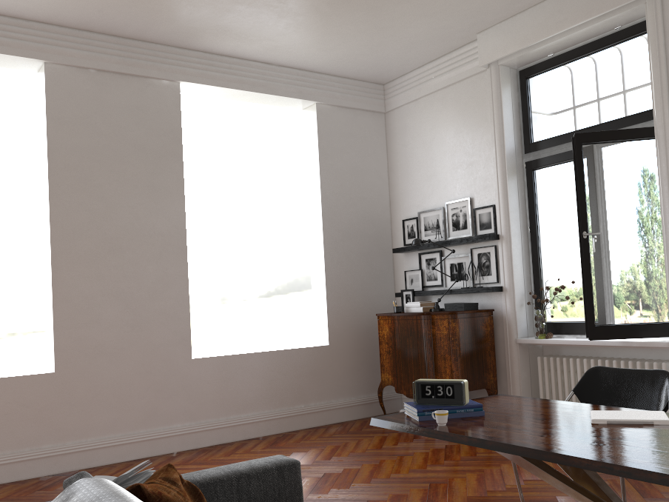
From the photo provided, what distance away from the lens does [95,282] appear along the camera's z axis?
19.7 feet

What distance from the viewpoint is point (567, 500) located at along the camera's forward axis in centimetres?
420

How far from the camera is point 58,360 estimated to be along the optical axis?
5.76 meters

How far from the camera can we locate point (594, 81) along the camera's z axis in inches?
240

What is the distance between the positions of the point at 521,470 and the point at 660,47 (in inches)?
138

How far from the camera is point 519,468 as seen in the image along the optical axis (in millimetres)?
5048

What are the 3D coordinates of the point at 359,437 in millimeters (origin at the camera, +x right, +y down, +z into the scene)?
(248, 1861, 6507)

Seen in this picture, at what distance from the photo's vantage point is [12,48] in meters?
5.77

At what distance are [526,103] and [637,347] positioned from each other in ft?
8.69

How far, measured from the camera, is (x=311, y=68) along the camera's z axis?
7449 millimetres

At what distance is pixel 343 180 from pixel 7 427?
4.31 metres

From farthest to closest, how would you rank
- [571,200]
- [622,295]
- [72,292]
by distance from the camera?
[571,200], [72,292], [622,295]

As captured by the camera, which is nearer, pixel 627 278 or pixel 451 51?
pixel 627 278

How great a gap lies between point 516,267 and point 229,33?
3.62 m

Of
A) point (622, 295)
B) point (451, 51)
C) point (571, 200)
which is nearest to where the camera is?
point (622, 295)

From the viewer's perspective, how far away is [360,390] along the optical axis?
7.58 meters

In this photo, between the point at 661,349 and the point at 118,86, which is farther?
the point at 118,86

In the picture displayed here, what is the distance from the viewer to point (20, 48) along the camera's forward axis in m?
5.80

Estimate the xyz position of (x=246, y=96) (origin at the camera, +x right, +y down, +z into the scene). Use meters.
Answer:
(-0.96, -1.69, 7.23)

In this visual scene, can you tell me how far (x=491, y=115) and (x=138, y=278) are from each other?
3.86 metres

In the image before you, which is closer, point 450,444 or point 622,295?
point 622,295

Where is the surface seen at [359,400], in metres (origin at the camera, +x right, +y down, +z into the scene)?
(0.29, 1.73, 7.53)

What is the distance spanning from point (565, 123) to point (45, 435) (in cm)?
556
